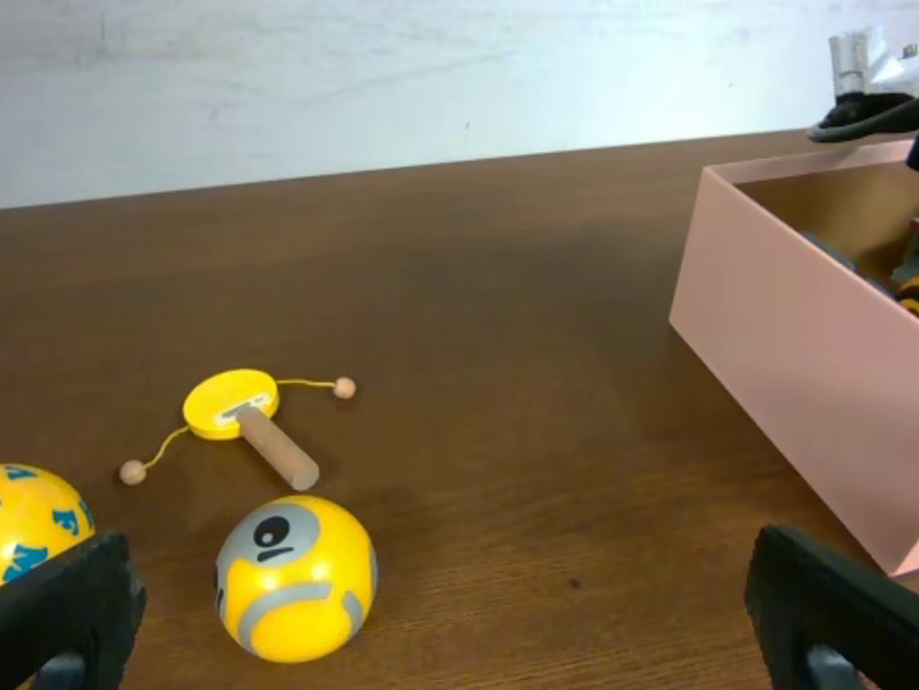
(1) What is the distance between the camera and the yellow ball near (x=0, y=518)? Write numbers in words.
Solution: Two hundred twenty-three millimetres
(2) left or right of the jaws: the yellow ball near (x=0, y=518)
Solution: Left
